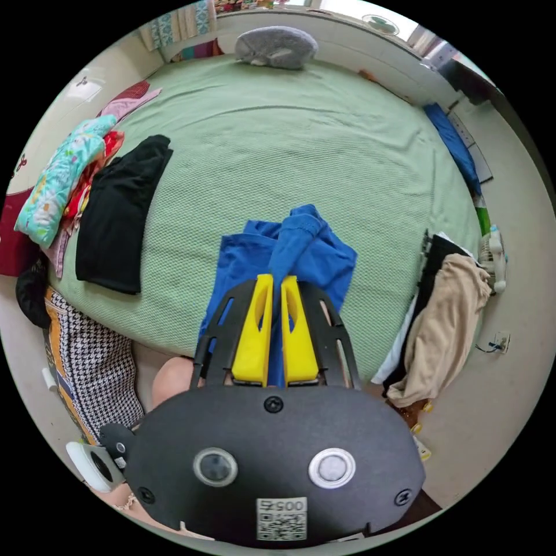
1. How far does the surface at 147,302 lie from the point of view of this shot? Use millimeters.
about 303 millimeters
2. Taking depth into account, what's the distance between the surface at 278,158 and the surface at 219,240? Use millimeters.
about 238 millimeters
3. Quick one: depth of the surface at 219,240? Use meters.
about 0.307 meters
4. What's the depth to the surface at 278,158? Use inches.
about 12.4 inches
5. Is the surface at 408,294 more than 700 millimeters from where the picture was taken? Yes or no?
no
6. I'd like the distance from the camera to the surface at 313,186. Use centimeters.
about 32.1 centimeters
